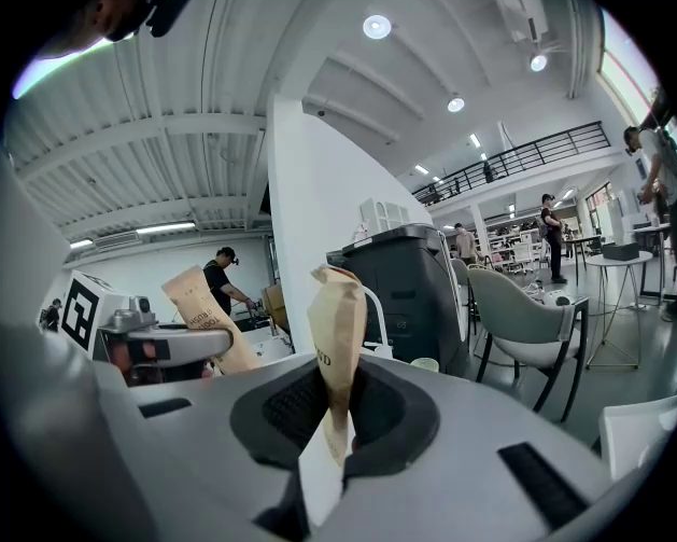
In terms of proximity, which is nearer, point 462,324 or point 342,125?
point 462,324

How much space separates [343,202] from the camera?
219.6 centimetres

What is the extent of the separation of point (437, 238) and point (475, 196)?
16.870 ft

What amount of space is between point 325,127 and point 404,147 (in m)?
4.054

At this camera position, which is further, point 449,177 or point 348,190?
point 449,177

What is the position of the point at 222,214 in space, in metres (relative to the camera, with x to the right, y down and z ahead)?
(-2.419, -1.166, 2.872)

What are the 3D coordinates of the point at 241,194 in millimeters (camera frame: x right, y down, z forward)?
(-1749, -1381, 2529)

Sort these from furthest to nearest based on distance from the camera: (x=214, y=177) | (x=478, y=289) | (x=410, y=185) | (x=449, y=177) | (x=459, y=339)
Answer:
(x=410, y=185)
(x=449, y=177)
(x=214, y=177)
(x=459, y=339)
(x=478, y=289)

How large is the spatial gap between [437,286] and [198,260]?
436.9cm

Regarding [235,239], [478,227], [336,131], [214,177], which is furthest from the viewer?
[478,227]

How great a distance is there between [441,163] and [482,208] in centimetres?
210.0

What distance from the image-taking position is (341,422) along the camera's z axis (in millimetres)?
89

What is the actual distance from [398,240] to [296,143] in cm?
91.3

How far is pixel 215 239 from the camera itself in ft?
10.590

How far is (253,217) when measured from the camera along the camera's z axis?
3015mm

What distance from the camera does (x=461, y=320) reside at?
87.6cm

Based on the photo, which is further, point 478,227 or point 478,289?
point 478,227

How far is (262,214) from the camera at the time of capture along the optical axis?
2998mm

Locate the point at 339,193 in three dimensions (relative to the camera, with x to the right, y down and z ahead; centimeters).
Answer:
(1.5, -110.0, 217.5)

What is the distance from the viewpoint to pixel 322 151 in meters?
2.109

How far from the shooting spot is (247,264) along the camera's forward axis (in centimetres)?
355.9

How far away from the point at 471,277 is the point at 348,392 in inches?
28.05

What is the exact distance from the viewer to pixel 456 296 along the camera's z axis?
0.872 meters
